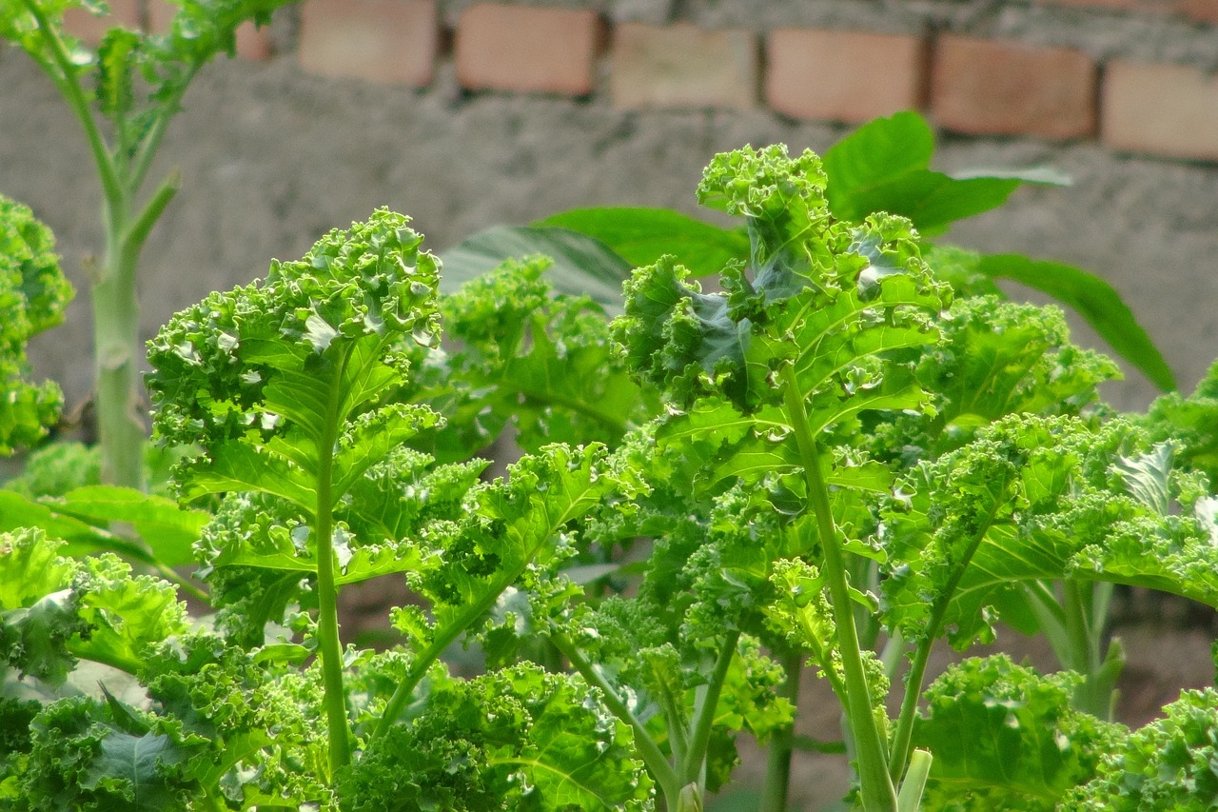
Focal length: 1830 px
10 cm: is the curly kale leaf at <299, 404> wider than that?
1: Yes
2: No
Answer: 1
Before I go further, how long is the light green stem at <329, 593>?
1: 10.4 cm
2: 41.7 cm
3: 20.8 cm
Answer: 3
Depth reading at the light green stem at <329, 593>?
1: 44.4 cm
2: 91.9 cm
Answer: 2
